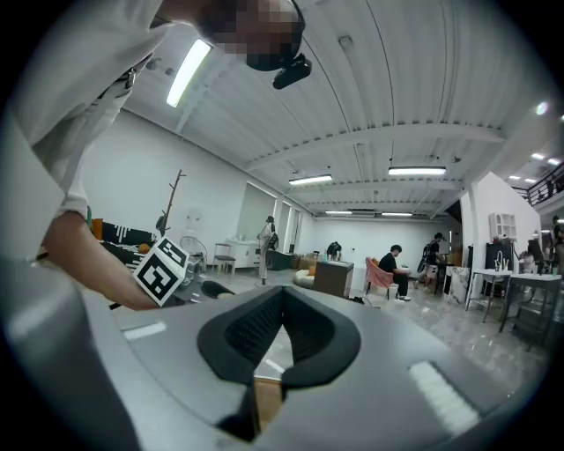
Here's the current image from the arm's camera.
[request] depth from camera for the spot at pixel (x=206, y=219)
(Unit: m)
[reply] Close to 2.86 m.
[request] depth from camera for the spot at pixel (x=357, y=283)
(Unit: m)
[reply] Close to 3.03 m.
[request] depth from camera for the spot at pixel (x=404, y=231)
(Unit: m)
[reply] Close to 4.12 m.
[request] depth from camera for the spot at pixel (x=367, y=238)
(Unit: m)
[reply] Close to 4.75 m.
